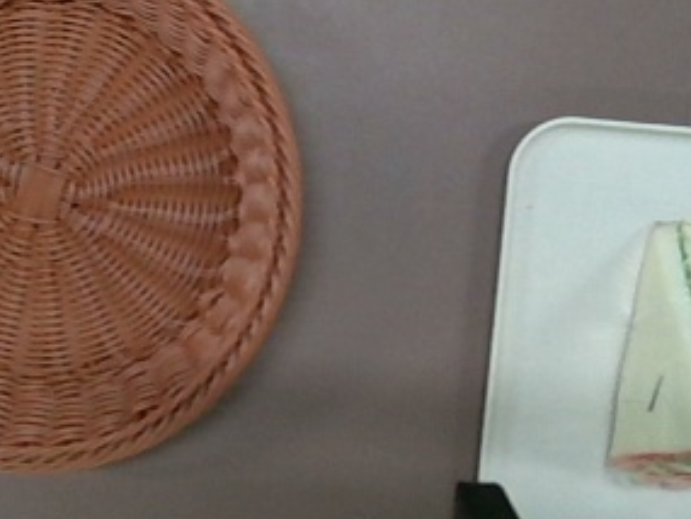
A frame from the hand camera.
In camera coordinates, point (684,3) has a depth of 21in.
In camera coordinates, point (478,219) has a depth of 21in.
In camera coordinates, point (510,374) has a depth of 22in.
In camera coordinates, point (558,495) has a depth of 22in.
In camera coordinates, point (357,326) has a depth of 21in.
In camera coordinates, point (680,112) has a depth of 21in.
